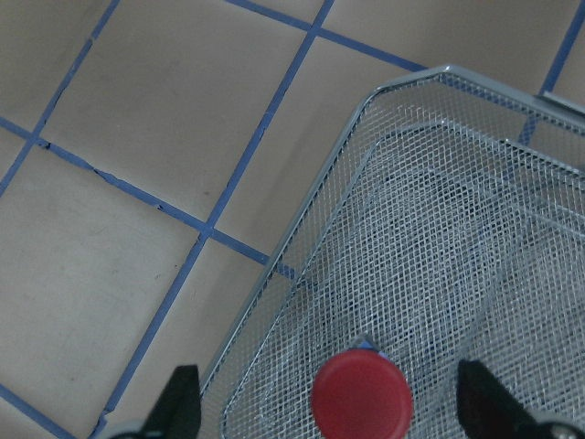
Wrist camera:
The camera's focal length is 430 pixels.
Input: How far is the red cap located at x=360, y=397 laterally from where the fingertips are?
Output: 13 millimeters to the right.
